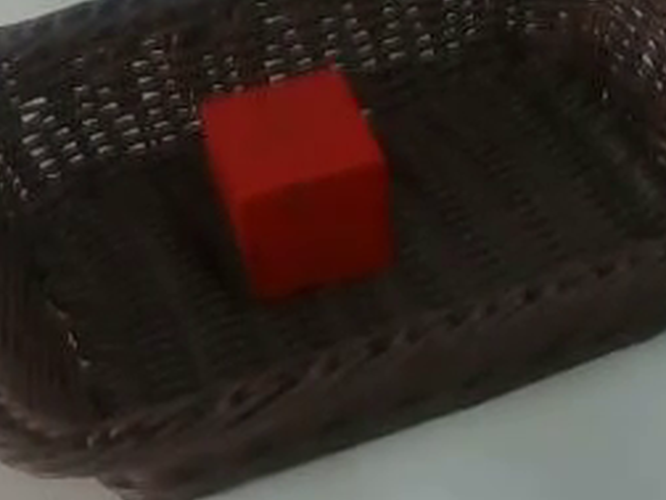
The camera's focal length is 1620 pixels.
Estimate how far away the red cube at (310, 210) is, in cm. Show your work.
Actual span ≈ 6.8 cm
Opposite edges: (274, 84), (331, 282)
Span in the image = √((331 − 274)² + (282 − 84)²) = 206 px
Depth = focal length × actual span / span in the image = 1620 × 6.8 / 206 = 53.5 cm
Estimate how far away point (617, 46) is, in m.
0.604
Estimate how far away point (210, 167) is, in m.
0.587
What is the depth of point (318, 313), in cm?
54.2
